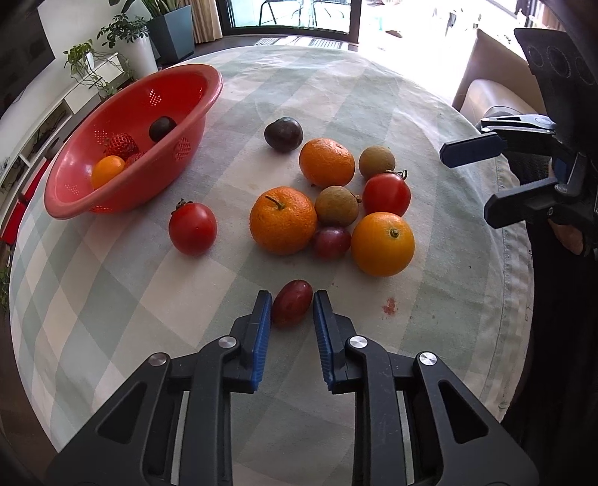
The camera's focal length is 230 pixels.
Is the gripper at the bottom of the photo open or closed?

The gripper is partly open, with its jaws on either side of a small dark red fruit.

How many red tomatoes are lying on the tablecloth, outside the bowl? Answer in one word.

Two

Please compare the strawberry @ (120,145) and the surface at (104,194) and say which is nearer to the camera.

Looks like the surface at (104,194).

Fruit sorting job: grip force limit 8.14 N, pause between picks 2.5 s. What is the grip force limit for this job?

The grip force limit is 8.14 N.

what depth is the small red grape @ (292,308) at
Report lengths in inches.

Maybe 4.5 inches.

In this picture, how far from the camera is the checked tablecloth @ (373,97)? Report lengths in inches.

I'd estimate 8.6 inches.

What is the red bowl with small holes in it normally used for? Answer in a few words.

Rinsing and draining food

